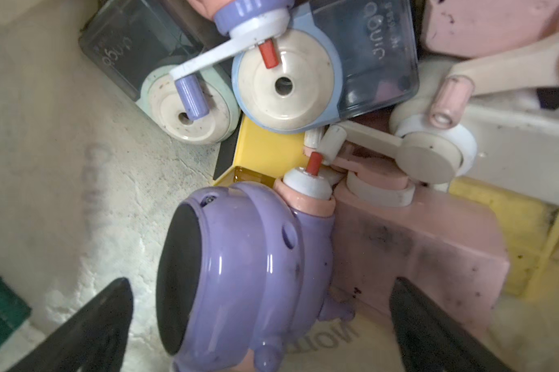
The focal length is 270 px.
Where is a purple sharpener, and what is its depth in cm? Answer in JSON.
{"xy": [245, 269], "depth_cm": 10.5}
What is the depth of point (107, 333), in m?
0.081
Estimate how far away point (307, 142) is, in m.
0.160
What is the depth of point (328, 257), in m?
0.131
